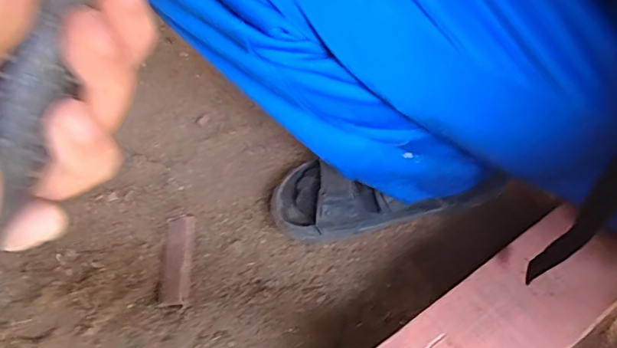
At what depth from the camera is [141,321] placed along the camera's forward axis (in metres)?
0.492

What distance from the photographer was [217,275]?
0.525m

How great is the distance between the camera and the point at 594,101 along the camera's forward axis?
312 millimetres

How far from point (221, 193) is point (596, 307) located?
41.0 centimetres

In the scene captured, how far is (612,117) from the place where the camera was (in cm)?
31.0

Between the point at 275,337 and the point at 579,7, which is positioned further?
the point at 275,337

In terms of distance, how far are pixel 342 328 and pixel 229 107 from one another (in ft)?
1.167

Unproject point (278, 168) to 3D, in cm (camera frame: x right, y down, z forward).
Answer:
(-3.9, -0.7, 62.1)

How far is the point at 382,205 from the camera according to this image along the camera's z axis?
1.684 feet

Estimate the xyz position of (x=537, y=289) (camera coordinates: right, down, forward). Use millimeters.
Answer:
(207, 104, 436)

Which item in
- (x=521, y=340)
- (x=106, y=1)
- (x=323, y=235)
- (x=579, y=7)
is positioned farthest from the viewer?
(x=323, y=235)

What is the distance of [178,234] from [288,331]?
165mm

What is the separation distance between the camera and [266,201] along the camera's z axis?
1.916ft

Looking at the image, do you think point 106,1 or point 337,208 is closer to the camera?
point 106,1

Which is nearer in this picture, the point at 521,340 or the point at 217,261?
the point at 521,340

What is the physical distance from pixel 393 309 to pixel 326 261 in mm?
87

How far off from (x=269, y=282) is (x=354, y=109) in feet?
0.782

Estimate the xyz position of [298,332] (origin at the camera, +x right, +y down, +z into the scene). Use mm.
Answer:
(-10, 157, 478)

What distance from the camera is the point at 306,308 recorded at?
0.493m

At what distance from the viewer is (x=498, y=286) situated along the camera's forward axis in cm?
43.7

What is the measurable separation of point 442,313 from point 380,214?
128 millimetres

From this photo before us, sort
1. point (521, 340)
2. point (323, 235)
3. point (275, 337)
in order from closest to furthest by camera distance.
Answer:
point (521, 340) → point (275, 337) → point (323, 235)

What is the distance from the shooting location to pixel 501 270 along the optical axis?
0.446 m
